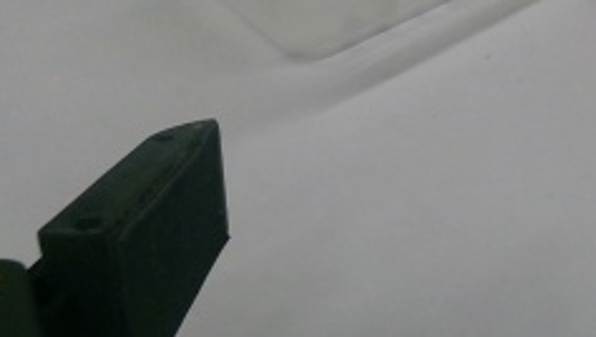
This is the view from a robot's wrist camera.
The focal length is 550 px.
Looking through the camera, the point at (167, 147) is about 9 centimetres away.
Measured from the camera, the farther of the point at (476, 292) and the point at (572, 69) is the point at (572, 69).
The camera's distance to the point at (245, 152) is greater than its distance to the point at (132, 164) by 14 centimetres.
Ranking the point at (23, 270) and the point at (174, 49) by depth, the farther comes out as the point at (174, 49).
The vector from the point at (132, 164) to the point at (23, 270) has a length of 2 centimetres.
